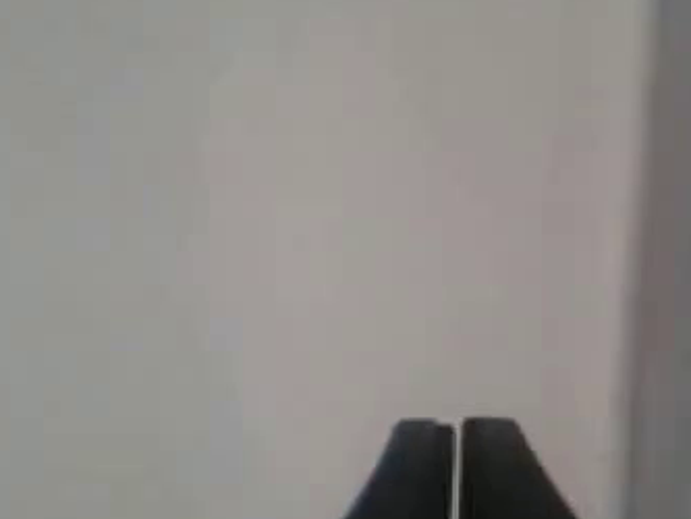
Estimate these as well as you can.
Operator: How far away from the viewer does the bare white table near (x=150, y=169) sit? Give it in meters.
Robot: 0.359 meters
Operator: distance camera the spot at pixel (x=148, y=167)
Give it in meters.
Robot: 0.359 meters
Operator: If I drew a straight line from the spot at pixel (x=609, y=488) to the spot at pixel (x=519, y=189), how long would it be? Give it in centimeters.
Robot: 9.7 centimeters
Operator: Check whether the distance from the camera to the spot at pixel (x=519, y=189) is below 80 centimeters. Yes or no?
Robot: yes
